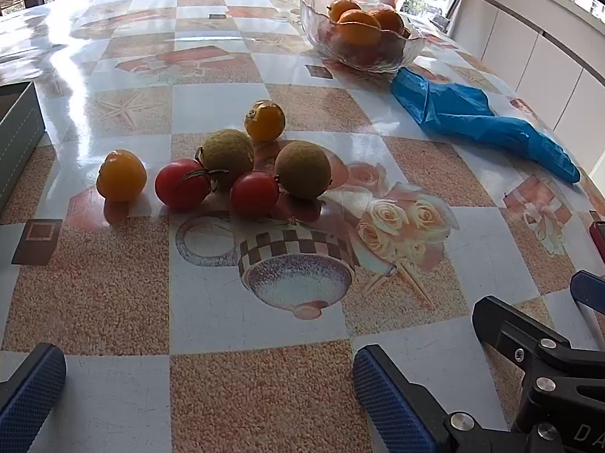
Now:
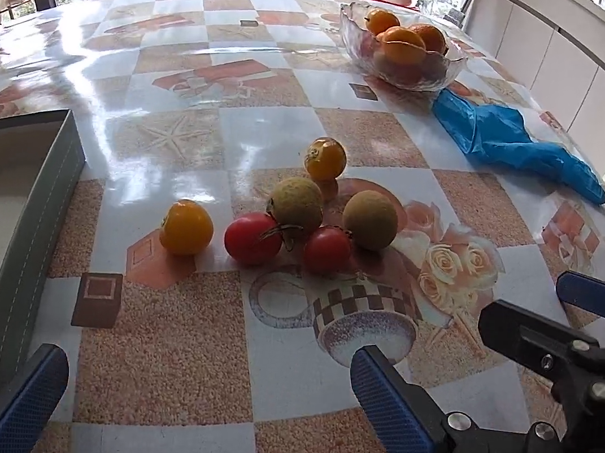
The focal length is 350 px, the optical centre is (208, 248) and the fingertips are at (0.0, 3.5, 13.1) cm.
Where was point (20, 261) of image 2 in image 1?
out of view
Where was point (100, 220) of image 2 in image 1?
[49, 177]
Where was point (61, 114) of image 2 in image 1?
[22, 86]
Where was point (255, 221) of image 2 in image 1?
[182, 166]
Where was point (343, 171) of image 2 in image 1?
[283, 131]
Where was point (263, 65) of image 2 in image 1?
[222, 50]
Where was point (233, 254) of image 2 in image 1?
[162, 198]
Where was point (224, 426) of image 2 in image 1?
[140, 358]
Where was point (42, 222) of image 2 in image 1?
out of view
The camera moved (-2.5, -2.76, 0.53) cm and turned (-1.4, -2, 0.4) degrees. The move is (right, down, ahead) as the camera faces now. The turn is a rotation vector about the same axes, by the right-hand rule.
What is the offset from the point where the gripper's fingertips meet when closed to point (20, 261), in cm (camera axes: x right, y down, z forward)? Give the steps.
Match in image 1: out of view, so can't triangulate
Estimated depth ≈ 12.0 cm
Right of the camera ≈ -7.2 cm
Down from the camera ≈ 0.5 cm
Offset = (right, down, depth) − fingertips = (-7.2, 0.5, 12.0) − (0.0, 3.5, 13.1) = (-7.2, -3.0, -1.1) cm
Between the fingers? no
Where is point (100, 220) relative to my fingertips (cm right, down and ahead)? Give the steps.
Match in image 1: (49, 177)
Lens distortion: too large to triangulate
Estimated depth ≈ 16.6 cm
Right of the camera ≈ -5.3 cm
Down from the camera ≈ -1.4 cm
Offset = (right, down, depth) − fingertips = (-5.3, -1.4, 16.6) − (0.0, 3.5, 13.1) = (-5.3, -4.9, 3.5) cm
Between the fingers? no
